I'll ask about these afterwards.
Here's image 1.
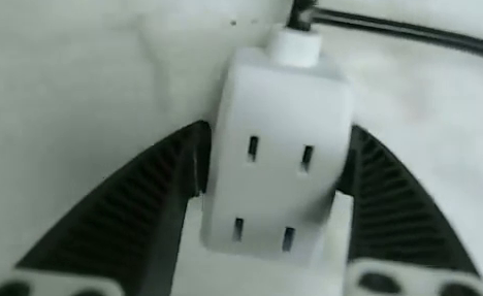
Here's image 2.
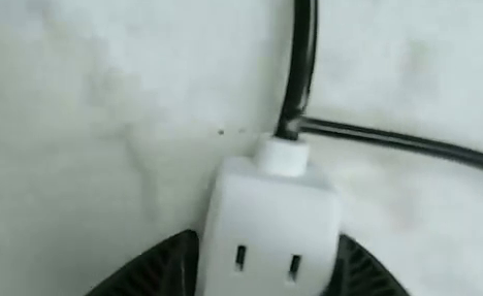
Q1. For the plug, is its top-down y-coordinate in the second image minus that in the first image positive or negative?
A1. positive

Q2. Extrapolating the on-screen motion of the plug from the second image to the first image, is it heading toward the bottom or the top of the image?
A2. the top

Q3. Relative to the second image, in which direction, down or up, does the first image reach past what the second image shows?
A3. down

